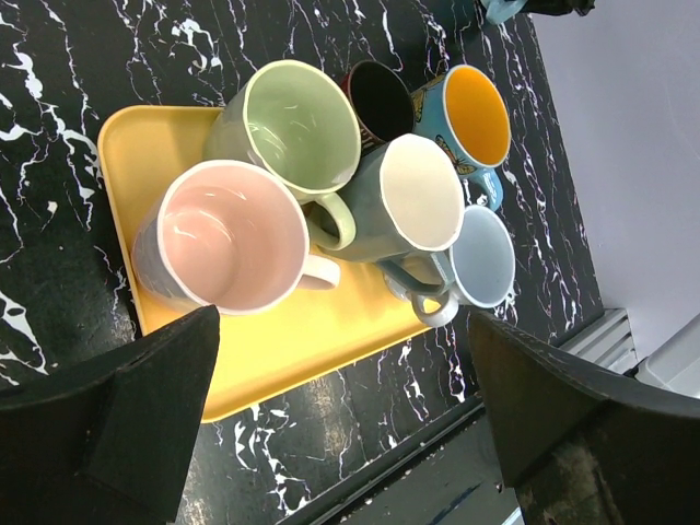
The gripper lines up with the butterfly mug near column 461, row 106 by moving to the right.
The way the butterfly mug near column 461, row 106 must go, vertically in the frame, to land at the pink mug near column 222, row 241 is down.
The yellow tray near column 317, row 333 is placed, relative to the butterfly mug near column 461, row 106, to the left in this shot.
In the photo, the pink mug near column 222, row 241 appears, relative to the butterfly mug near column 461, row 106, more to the left.
